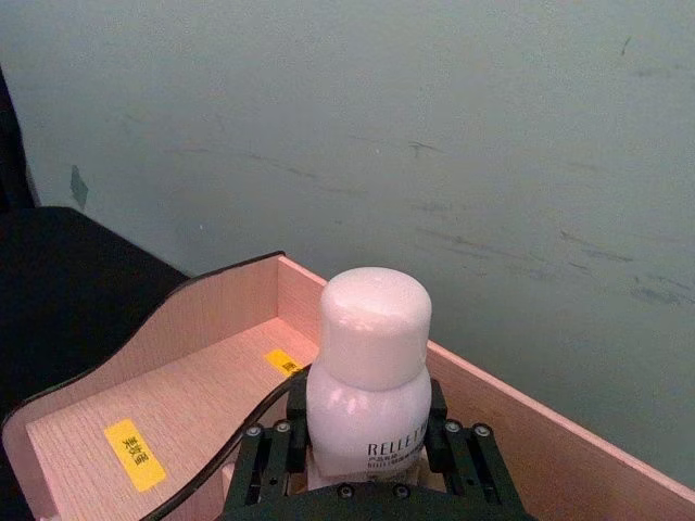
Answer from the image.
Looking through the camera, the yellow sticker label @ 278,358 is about 0.277 metres away.
